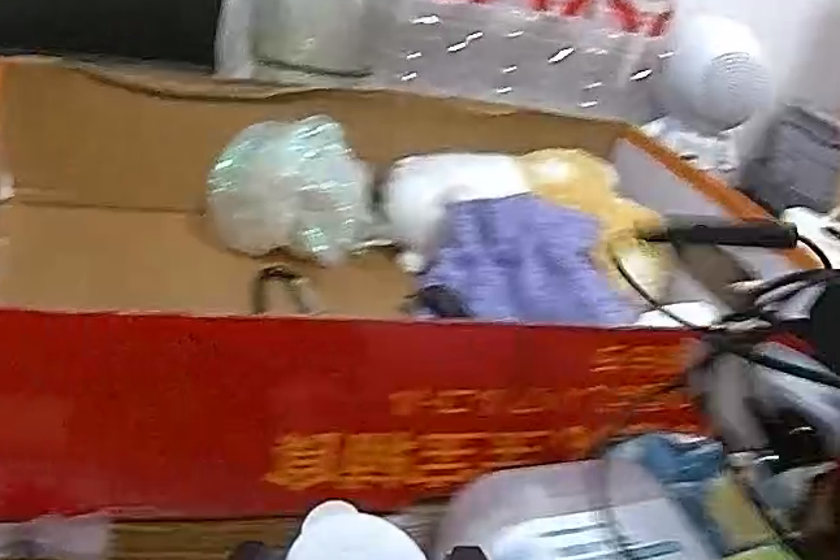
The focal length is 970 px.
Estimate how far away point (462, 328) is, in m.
0.260
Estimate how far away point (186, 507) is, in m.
0.269
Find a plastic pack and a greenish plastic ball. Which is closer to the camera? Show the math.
Plastic pack: pixel (577, 538), depth ≈ 23.2 cm
Greenish plastic ball: pixel (285, 194), depth ≈ 40.0 cm
Compare the depths: 23.2 < 40.0
Closer to the camera: plastic pack
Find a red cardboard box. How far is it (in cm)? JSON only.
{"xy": [135, 395], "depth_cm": 24.3}
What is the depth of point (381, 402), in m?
0.266
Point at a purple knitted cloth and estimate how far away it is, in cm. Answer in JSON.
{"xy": [519, 259], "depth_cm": 40.0}
